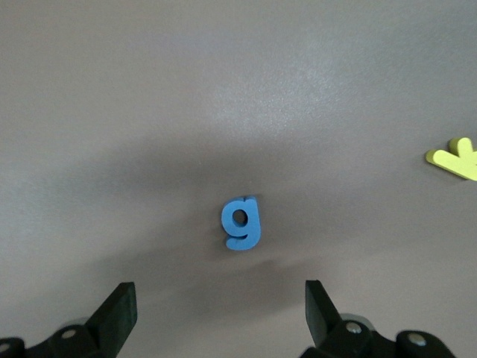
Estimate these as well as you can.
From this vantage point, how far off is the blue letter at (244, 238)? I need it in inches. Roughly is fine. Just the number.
7

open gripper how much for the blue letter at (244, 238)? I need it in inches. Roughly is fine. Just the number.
1

